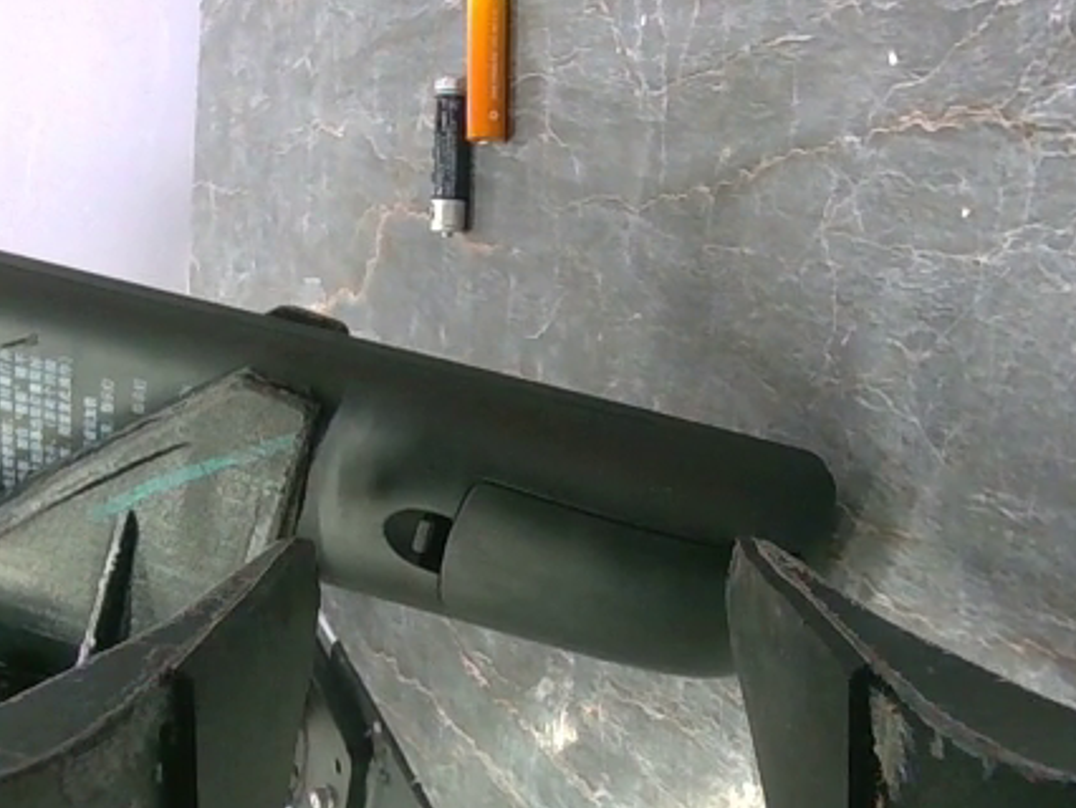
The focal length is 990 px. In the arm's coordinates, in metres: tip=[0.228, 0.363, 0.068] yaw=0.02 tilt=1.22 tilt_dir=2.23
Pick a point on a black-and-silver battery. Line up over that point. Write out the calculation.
Black-and-silver battery: at (450, 150)
Going straight down, the gripper lands at: (570, 556)
Error right in the picture ≈ -0.118 m
Error up in the picture ≈ 0.095 m
Picture right, in the arm's axes = (cos(yaw), sin(yaw)) = (cos(0.02), sin(0.02)) = (1.000, 0.020)
Picture up, in the arm's axes = (-sin(yaw), cos(yaw)) = (-0.020, 1.000)
Move = error right × picture right + error up × picture up = -0.118 × (1.000, 0.020) + 0.095 × (-0.020, 1.000) = (-0.120, 0.093) m
Target = tip + move = (0.228, 0.363) + (-0.120, 0.093) = (0.108, 0.456) m
Distance to move = √((-0.120)² + 0.093²) = 0.152 m
Lined up before the move (within 0.02 m)? 0.152 ≥ 0.02, so no
